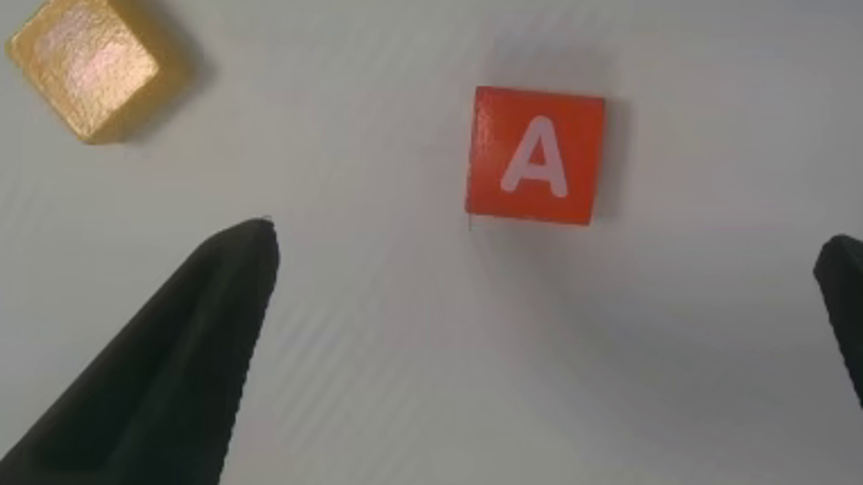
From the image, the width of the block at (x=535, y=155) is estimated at twenty-nine millimetres.
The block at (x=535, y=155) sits one hundred seventy millimetres from the camera.
